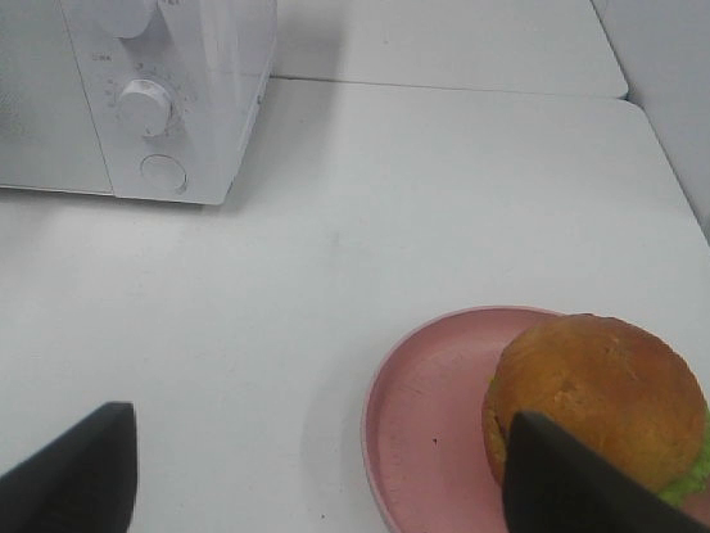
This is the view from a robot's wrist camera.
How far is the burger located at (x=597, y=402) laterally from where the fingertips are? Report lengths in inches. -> Right: 5.0 in.
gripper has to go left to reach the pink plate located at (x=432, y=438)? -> Nope.
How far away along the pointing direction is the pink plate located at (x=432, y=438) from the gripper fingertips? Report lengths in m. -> 0.231 m.
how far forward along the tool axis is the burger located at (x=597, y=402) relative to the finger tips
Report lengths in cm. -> 15.6 cm.
